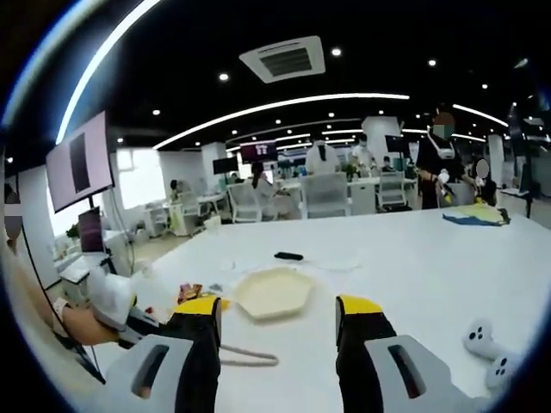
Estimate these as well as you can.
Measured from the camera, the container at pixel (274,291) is 48 cm away.
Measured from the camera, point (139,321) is 19 cm away.
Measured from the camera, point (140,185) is 405 cm away.
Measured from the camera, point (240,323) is 37 cm away.
